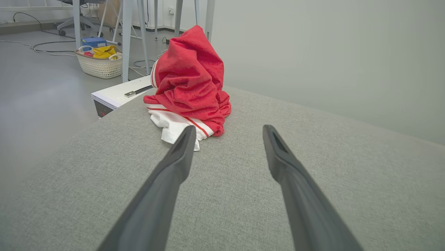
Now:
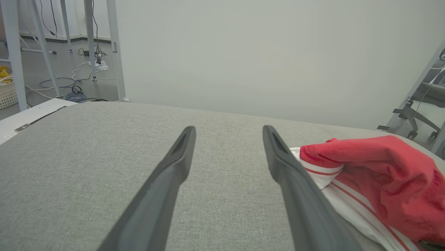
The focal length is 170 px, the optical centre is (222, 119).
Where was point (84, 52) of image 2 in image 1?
[166, 40]
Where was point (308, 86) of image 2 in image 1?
[398, 95]
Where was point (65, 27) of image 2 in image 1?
[154, 18]
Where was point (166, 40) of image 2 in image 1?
[253, 33]
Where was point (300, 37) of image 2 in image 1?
[399, 39]
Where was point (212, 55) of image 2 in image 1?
[295, 50]
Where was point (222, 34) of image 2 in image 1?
[310, 30]
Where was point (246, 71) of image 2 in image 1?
[327, 69]
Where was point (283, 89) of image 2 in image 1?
[367, 94]
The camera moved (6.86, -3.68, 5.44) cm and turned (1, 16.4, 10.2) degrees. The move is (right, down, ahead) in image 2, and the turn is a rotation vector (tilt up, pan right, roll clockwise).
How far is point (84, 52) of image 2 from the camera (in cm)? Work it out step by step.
In image 1: (166, 40)
Lens distortion: small
Corrected for the turn = (166, 40) rotated by (-1, -16.4, -10.2) degrees = (89, 48)
Disparity in x = 89 - 84 = 5 px, too small to triangulate
Depth ≈ 189.0 cm
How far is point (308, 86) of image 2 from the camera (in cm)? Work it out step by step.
In image 1: (398, 95)
Lens distortion: too large to triangulate
Depth ≈ 66.6 cm
